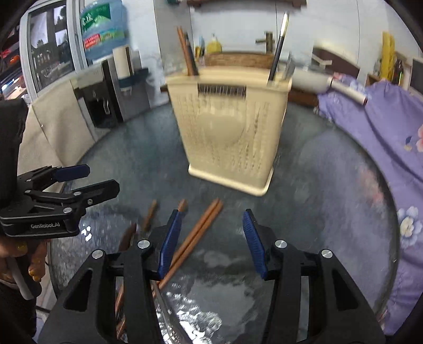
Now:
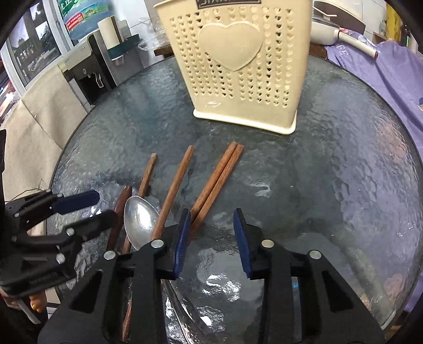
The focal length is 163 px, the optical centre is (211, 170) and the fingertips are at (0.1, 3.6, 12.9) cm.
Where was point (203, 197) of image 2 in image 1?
[190, 239]
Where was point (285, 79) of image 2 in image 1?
[259, 155]
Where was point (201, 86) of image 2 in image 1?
[196, 150]
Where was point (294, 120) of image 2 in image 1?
[267, 182]
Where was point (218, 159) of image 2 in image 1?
[203, 211]
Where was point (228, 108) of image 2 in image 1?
[215, 170]
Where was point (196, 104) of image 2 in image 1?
[191, 162]
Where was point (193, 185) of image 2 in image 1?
[183, 229]
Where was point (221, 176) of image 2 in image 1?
[204, 224]
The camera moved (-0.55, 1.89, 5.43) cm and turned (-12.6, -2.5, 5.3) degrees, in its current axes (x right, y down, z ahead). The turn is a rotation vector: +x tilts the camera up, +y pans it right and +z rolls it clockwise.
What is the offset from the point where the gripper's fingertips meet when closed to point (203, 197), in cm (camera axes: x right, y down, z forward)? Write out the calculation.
Same point in image 1: (190, 239)
Lens distortion: small
Without the rotation = (190, 239) rotated by (12.6, 2.5, -5.3) degrees = (203, 201)
Shift in y = 201 - 197 = 4 px, too small to triangulate
Estimated depth ≈ 13.9 cm
Right of the camera = (x - centre x) × depth / focal length = (203 - 211) × 13.9 / 163 = -0.7 cm
Down from the camera = (y - centre y) × depth / focal length = (197 - 170) × 13.9 / 163 = 2.3 cm
From the fingertips = (right, down, depth) - fingertips = (-0.7, 2.3, 13.9) - (0.1, 3.6, 12.9) = (-0.8, -1.3, 1.0) cm
Would the fingertips close on that exact spot? maybe
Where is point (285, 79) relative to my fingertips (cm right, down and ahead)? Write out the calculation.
Same point in image 1: (259, 155)
Lens distortion: too large to triangulate
Estimated depth ≈ 11.7 cm
Right of the camera ≈ 6.5 cm
Down from the camera ≈ -8.1 cm
From the fingertips = (right, down, depth) - fingertips = (6.5, -8.1, 11.7) - (0.1, 3.6, 12.9) = (6.4, -11.7, -1.2) cm
Would the fingertips close on that exact spot? no
